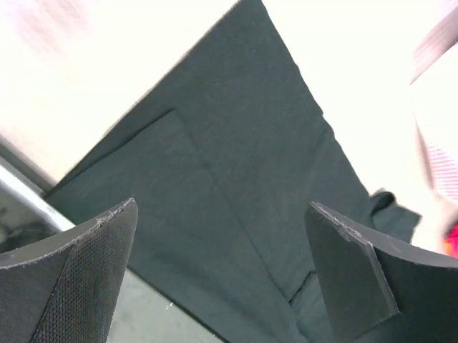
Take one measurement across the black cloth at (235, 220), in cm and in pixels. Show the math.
Physical span ≈ 33.8 cm
Opposite edges: (163, 293), (329, 126)
Span in pixels = √((329 − 163)² + (293 − 126)²) = 235 px
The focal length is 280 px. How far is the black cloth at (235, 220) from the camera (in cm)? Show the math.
Depth = focal length × physical span / span in pixels = 280 × 33.8 / 235 = 40.3 cm
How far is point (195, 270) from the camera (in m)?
0.39
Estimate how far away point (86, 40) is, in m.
0.26
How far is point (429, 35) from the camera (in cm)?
46.3
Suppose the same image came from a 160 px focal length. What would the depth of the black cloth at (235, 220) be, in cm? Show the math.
Depth = focal length × physical span / span in pixels = 160 × 33.8 / 235 = 23.0 cm
